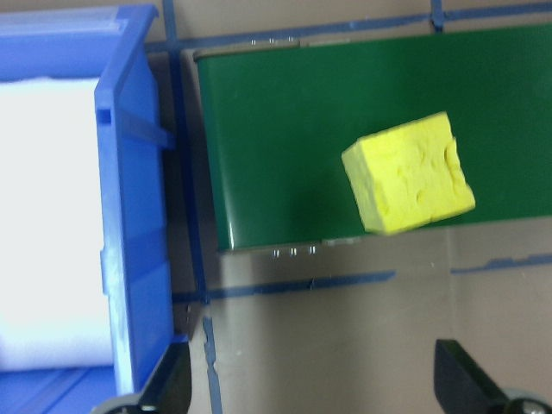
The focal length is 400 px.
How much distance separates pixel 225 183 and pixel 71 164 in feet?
0.472

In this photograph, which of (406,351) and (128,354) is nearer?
(128,354)

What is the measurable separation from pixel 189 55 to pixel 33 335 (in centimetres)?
28.6

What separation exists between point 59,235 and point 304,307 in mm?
229

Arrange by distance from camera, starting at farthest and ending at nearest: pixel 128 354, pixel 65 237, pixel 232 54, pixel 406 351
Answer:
pixel 406 351 → pixel 65 237 → pixel 232 54 → pixel 128 354

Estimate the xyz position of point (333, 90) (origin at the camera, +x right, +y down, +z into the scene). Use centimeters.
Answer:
(4.0, -8.8, 29.8)

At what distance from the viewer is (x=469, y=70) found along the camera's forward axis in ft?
0.977

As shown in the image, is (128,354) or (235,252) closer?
(128,354)

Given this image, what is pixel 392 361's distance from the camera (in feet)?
1.253

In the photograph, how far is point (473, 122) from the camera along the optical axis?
11.80 inches

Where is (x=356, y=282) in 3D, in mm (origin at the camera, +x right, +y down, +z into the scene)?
(73, 71, 377)

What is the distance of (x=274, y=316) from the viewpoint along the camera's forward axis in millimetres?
381

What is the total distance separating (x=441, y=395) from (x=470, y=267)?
271 mm

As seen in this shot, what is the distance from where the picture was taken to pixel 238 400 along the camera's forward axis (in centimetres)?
38.7

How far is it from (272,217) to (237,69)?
0.114m

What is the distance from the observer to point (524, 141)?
0.301 m

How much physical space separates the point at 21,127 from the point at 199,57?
172 mm

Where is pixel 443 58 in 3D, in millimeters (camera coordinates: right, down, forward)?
(122, -111, 297)

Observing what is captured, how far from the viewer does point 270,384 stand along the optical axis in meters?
0.385

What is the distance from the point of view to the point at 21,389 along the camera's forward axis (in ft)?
1.075

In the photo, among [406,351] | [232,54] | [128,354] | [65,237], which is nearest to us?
[128,354]

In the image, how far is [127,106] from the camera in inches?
10.61
